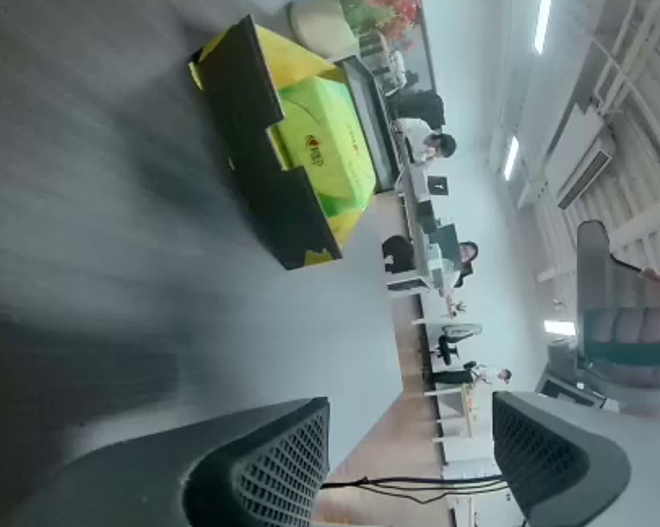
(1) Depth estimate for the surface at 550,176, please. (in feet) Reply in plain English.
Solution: 7.8 feet, roughly.
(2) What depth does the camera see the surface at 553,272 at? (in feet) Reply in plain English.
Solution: Close to 9.2 feet.
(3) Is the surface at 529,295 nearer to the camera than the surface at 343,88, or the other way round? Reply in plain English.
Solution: The surface at 343,88, it seems.
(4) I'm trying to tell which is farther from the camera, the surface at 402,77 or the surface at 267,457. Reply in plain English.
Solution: I'd go with the surface at 402,77.
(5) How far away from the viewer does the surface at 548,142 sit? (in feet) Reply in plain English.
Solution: Close to 7.2 feet.
